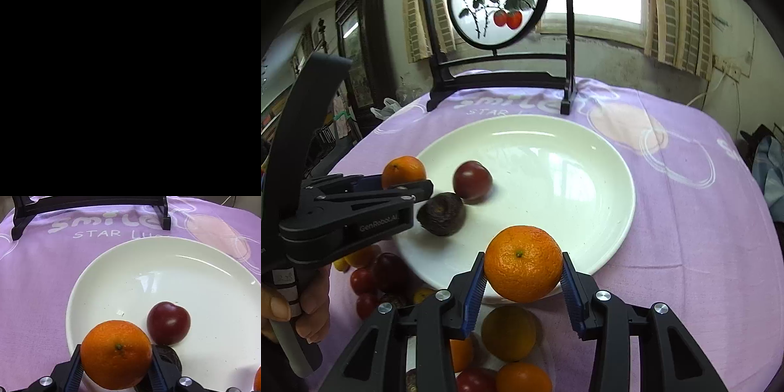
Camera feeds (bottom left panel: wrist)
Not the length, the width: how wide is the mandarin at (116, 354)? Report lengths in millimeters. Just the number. 42
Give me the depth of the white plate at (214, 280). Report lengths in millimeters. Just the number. 214
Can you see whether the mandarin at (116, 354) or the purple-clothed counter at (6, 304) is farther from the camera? purple-clothed counter
